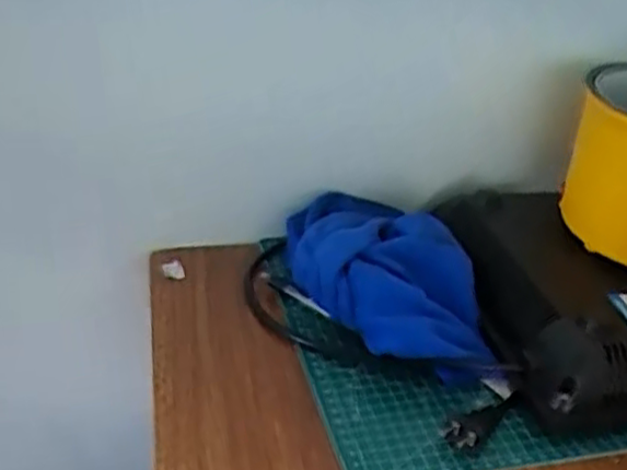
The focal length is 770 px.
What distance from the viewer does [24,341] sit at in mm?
926

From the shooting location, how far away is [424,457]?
50.2 cm

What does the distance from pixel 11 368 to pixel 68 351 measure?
0.089 metres

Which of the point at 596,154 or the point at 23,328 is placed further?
the point at 23,328

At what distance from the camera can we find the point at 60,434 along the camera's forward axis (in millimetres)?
1061

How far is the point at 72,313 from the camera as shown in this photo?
0.872m

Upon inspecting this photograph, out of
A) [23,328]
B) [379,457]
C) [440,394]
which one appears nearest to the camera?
[379,457]

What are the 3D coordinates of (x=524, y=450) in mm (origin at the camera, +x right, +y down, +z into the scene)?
(140, 143, 513)

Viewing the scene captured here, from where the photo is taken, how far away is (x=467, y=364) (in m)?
0.564

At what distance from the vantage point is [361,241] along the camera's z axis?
601 millimetres

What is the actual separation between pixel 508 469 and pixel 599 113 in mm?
283

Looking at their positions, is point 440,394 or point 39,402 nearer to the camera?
point 440,394

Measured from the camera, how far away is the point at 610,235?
24.19 inches

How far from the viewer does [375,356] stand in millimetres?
567

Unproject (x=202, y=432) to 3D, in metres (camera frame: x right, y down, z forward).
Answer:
(-0.072, 0.128, 0.502)

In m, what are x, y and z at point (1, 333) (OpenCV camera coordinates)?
(-0.366, 0.116, 0.906)

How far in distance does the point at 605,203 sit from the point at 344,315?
0.227 metres

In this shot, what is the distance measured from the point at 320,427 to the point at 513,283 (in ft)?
0.797

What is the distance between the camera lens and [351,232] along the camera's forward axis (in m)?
0.618

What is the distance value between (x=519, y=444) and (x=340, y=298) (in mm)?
171

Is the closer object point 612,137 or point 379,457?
point 379,457

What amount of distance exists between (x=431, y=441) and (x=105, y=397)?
62.9cm

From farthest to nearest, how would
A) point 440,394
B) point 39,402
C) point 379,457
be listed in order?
point 39,402 > point 440,394 > point 379,457
